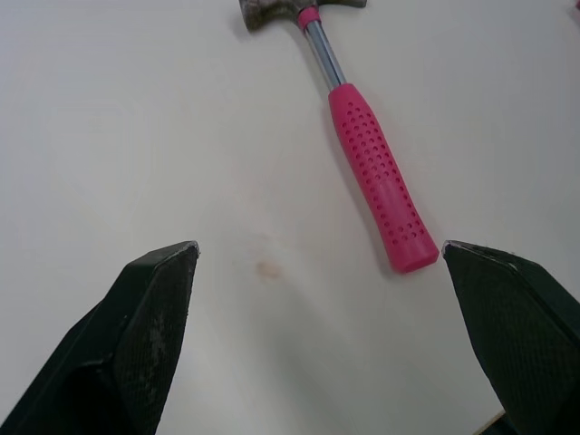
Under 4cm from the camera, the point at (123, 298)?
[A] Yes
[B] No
[B] No
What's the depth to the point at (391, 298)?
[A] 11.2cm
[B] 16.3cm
[B] 16.3cm
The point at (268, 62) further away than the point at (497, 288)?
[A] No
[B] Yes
[B] Yes
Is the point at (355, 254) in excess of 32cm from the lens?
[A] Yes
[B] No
[B] No
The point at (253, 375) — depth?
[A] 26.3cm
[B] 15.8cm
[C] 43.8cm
[B] 15.8cm
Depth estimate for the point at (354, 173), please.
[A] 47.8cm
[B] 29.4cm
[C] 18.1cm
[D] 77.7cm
[C] 18.1cm
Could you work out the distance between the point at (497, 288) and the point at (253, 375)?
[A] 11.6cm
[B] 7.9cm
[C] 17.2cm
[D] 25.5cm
[A] 11.6cm
